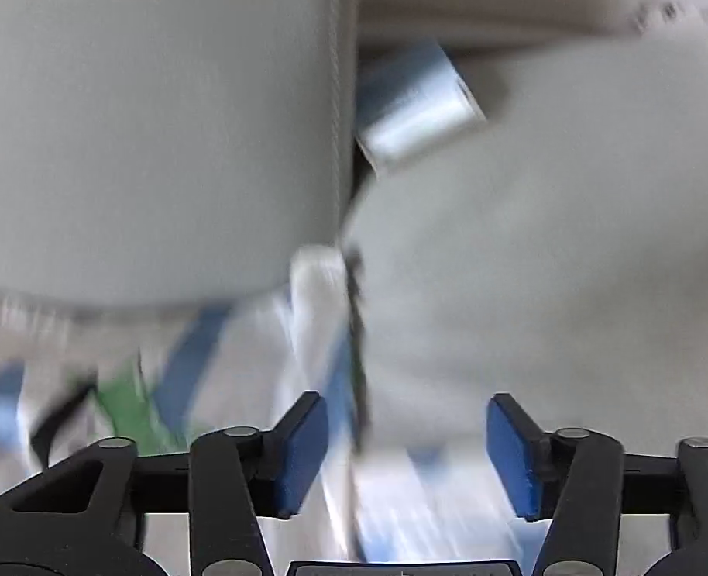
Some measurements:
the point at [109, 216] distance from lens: 28 centimetres
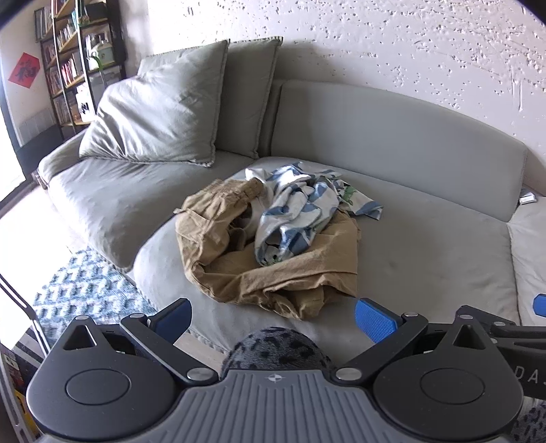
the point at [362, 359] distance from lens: 7 centimetres
